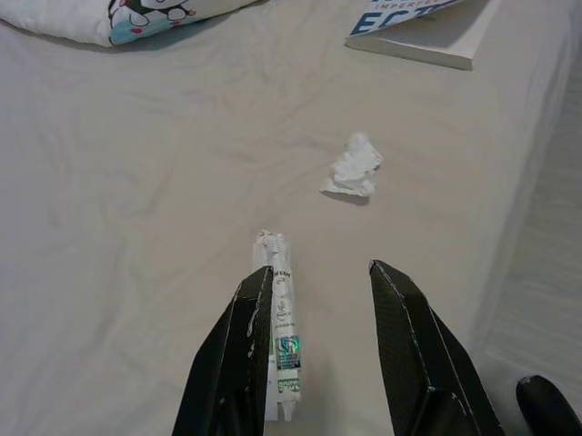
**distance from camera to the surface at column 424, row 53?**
Roughly 16 inches from the viewpoint.

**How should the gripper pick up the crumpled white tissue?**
Pinch it gently, since it is light and could tear easily.

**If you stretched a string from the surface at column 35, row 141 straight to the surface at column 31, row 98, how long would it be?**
About 3 inches, straight-line.

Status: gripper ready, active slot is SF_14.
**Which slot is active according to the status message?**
The active slot is SF_14.

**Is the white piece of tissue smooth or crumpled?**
It is crumpled.

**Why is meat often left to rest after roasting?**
Resting lets the juices settle back into the meat so it stays moist when cut.

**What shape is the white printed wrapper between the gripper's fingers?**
It is a long, narrow strip.

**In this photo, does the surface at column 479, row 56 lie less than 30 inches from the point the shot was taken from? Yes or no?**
yes

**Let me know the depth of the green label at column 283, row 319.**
That's 11 inches.

